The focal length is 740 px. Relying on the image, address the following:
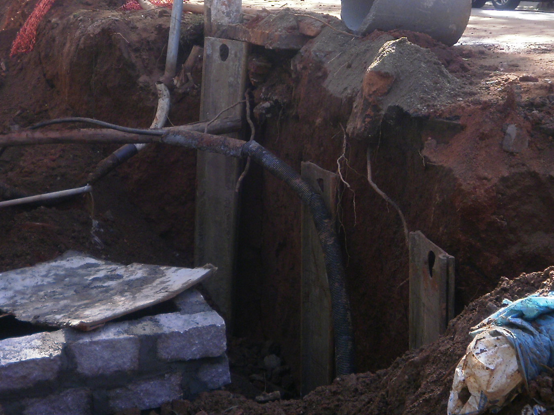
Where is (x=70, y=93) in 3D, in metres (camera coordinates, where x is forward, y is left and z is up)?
(7.88, 2.26, 1.25)

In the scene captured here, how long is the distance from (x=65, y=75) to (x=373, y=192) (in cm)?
450

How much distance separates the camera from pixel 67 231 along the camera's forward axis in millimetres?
5983

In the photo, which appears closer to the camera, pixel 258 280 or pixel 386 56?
pixel 386 56

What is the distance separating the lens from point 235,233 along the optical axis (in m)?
6.58

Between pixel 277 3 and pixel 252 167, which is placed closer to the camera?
pixel 252 167

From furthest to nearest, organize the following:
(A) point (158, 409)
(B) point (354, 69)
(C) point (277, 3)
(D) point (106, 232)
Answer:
(C) point (277, 3)
(D) point (106, 232)
(B) point (354, 69)
(A) point (158, 409)

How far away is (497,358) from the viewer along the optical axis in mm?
2251

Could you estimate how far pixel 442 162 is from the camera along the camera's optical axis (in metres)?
4.01

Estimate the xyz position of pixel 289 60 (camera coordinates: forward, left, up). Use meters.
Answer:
(6.08, -0.11, 1.23)

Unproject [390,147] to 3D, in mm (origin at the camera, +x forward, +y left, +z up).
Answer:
(4552, -696, 375)

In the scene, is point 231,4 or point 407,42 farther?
point 231,4

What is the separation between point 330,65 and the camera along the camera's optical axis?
5367mm

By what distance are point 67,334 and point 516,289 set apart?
2244mm

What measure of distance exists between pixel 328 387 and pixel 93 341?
1.20 metres

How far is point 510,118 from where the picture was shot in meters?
3.97

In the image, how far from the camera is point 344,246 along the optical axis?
16.4ft

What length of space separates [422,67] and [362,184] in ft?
2.82

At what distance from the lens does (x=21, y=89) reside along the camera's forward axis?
8.69 meters

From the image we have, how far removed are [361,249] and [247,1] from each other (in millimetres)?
5856

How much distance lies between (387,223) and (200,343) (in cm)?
144

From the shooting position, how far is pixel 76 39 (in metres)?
7.68

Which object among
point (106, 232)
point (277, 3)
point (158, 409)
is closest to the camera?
point (158, 409)
